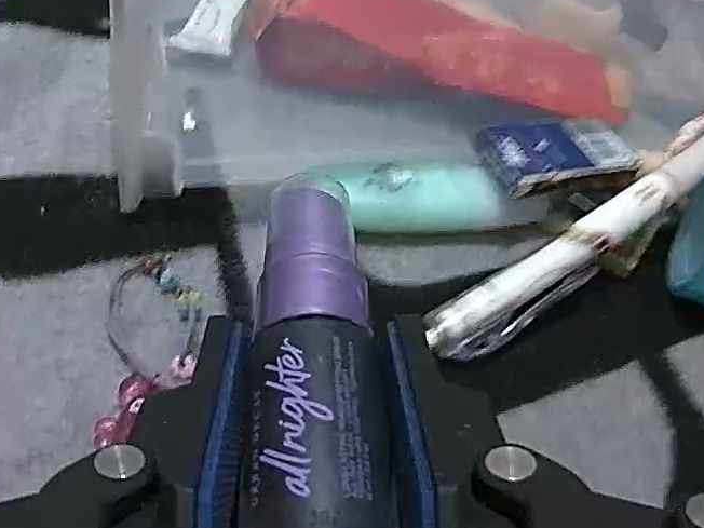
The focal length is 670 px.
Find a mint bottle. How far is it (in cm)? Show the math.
Pixel: (425, 190)
Opposite edges: (422, 164), (423, 236)
Size in pixels = sqrt((423 - 422)^2 + (236 - 164)^2) = 72 px
Real size ≈ 2.0 cm
Distance from the camera = focal length * real size / size in pixels = 670 * 2.0 / 72 = 18.6 cm
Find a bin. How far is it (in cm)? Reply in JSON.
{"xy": [145, 77], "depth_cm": 15.2}
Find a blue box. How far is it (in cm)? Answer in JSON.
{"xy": [551, 152], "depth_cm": 18.6}
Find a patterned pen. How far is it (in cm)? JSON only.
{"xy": [577, 246], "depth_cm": 16.1}
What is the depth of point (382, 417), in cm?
10.1
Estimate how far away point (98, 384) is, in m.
0.134
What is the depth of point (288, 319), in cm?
11.4
